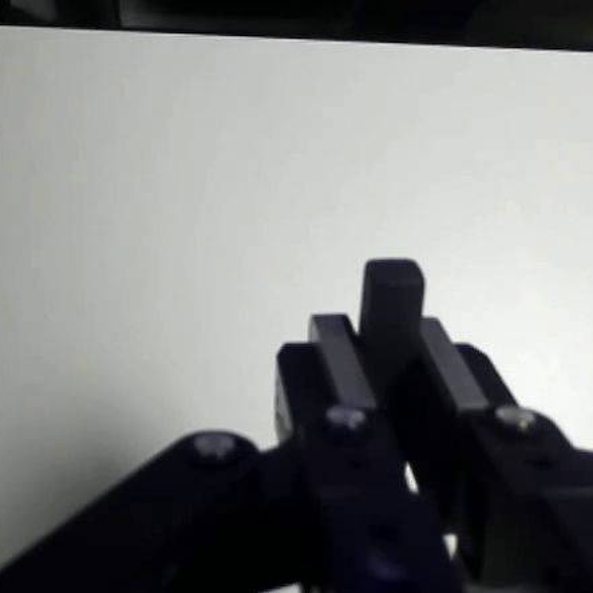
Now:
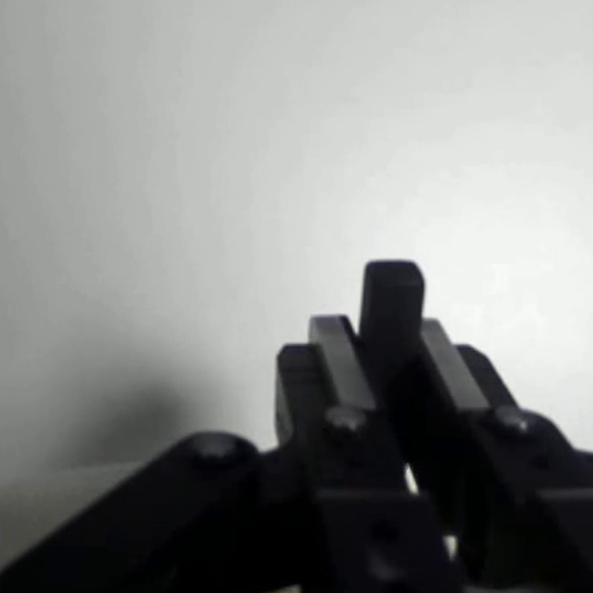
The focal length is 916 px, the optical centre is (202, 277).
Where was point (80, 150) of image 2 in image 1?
[94, 386]
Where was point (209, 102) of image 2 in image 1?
[207, 336]
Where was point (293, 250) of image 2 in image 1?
hidden
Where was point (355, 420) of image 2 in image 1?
on the gripper
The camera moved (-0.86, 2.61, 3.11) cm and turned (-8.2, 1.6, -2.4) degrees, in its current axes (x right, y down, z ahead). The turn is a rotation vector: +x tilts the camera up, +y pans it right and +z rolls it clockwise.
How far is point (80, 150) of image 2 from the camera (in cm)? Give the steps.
Same point in image 1: (94, 386)
Lens distortion: small
With the camera's turn undone = (94, 386) rotated by (8.2, -1.6, 2.4) degrees = (67, 249)
Disparity in y = 249 − 150 = 99 px
Pixels from centre = 249 − 277 = -28 px
Depth = (focal length × move down − pixels from centre × move ahead) / disparity = (916 × 2.61 − (-28) × 3.11) / 99 = (2390.76 − (-87.08)) / 99 = 2477.84 / 99 = 25.0 cm
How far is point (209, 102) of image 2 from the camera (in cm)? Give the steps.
Same point in image 1: (207, 336)
Lens distortion: small
With the camera's turn undone = (207, 336) rotated by (8.2, -1.6, 2.4) degrees = (182, 204)
Disparity in y = 204 − 102 = 102 px
Pixels from centre = 204 − 277 = -73 px
Depth = (focal length × move down − pixels from centre × move ahead) / disparity = (916 × 2.61 − (-73) × 3.11) / 102 = (2390.76 − (-227.03)) / 102 = 2617.79 / 102 = 25.7 cm
